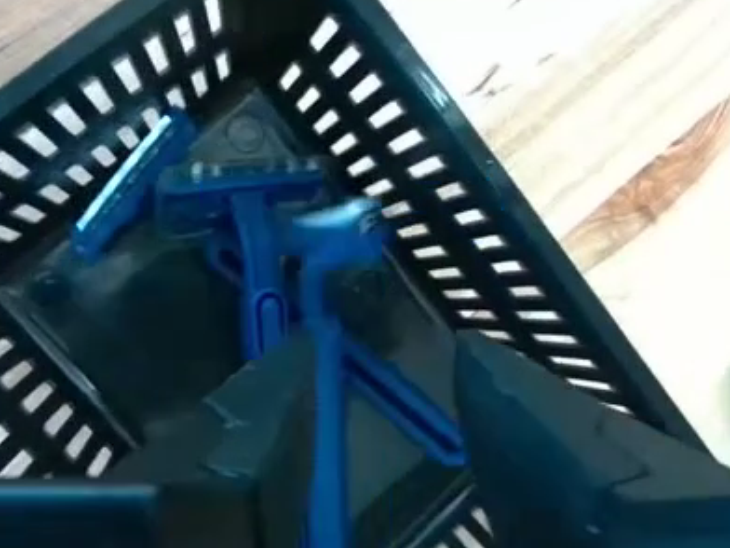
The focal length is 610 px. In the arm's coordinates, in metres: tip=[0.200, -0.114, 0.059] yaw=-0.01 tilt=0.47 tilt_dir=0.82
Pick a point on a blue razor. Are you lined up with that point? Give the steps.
Blue razor: at (276, 286)
Spot straight below the gripper: (329, 336)
Offset right in the image ≈ -0.013 m
Offset up in the image ≈ 0.012 m
Image right, in the arm's axes = (cos(yaw), sin(yaw)) = (cos(-0.01), sin(-0.01)) = (1.000, -0.010)
Image up, in the arm's axes = (-sin(yaw), cos(yaw)) = (0.010, 1.000)
Move = offset right × image right + offset up × image up = -0.013 × (1.000, -0.010) + 0.012 × (0.010, 1.000) = (-0.013, 0.012) m
Goal = tip + move = (0.200, -0.114) + (-0.013, 0.012) = (0.187, -0.102) m
Length of the move = √((-0.013)² + 0.012²) = 0.018 m
Lined up (within 0.02 m)? 0.018 < 0.02, so yes
